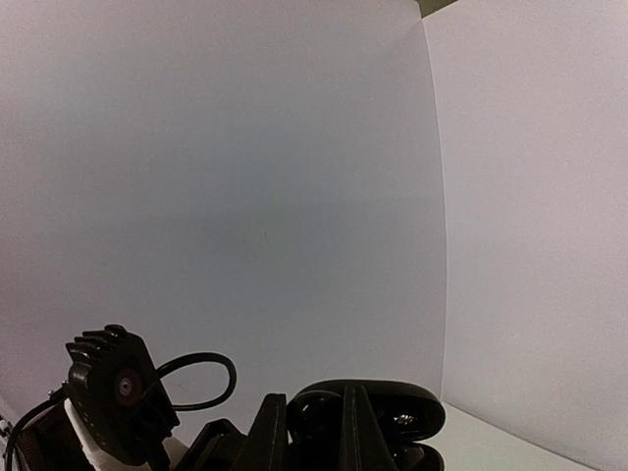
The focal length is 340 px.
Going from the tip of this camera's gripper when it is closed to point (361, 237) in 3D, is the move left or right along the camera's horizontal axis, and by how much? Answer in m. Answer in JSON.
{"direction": "right", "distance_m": 0.097}

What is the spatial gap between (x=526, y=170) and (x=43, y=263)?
2.556 ft

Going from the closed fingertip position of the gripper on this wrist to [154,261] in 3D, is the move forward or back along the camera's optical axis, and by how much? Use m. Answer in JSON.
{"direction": "forward", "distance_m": 0.342}

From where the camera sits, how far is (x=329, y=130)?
1.812 ft

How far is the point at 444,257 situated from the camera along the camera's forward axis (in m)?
0.704

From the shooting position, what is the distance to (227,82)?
0.466 meters

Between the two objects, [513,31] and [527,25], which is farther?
[513,31]

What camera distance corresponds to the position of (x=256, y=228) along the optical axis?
0.502 metres

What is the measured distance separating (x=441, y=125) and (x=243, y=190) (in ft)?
1.512

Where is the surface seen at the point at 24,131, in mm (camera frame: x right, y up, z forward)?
(-387, 143, 333)

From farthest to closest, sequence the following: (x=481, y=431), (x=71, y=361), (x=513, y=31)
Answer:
1. (x=481, y=431)
2. (x=513, y=31)
3. (x=71, y=361)

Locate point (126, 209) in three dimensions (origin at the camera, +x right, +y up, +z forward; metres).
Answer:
(-0.246, 0.036, 0.414)

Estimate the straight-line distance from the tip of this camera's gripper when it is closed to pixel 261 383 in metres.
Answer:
0.467

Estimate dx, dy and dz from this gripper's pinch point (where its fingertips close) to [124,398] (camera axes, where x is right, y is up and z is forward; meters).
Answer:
(-0.067, -0.009, 0.010)

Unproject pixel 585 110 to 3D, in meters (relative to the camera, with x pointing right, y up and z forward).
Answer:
(0.446, 0.202, 0.386)

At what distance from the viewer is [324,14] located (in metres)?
0.535

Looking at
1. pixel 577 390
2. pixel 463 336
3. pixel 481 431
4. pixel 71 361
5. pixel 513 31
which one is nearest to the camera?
pixel 71 361

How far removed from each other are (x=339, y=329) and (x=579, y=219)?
1.503ft

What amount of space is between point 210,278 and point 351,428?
0.430 metres

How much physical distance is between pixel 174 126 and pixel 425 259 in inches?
21.14

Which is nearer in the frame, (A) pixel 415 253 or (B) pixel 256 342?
(B) pixel 256 342

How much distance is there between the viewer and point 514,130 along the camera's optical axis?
1.694ft

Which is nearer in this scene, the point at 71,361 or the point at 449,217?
the point at 71,361

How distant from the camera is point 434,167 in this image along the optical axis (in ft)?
2.229

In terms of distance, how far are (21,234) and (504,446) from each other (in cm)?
89.2

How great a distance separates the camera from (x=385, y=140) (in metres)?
0.611

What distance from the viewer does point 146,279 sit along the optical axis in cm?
43.1
